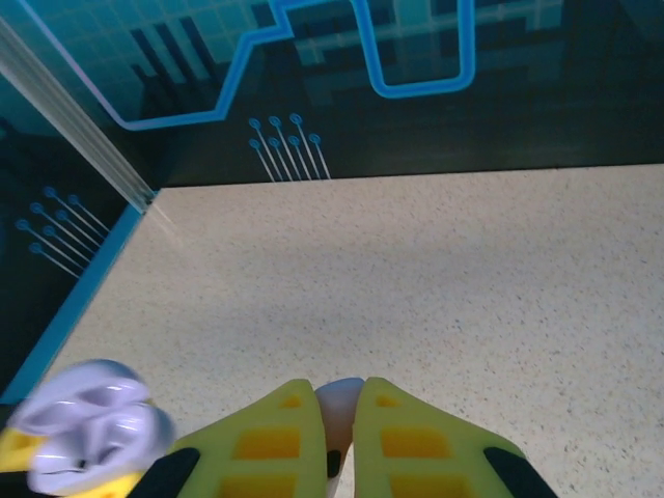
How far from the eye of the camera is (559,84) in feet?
1.604

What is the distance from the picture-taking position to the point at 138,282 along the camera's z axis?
2.260 feet

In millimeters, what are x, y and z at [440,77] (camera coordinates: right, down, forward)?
(137, -225, 517)

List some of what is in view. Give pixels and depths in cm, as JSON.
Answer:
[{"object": "table", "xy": [437, 271], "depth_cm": 53.7}, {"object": "pale earbud", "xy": [339, 395], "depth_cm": 8.3}]

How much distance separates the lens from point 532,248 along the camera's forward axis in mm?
518

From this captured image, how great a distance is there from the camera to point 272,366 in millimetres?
522

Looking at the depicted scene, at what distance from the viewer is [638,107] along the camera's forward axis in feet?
1.601

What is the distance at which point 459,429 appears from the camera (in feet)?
0.224

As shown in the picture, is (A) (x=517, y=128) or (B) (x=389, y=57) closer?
(B) (x=389, y=57)

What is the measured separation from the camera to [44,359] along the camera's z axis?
0.654 metres

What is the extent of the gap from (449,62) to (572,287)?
0.309 meters

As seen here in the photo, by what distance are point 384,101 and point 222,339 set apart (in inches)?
15.86

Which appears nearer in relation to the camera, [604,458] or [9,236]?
[604,458]

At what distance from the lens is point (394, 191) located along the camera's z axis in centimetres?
64.8

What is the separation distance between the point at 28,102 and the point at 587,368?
888mm

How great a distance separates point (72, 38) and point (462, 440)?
2.502ft

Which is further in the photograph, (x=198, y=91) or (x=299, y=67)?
(x=198, y=91)

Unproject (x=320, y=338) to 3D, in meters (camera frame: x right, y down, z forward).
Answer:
(-0.017, 0.111, 0.527)
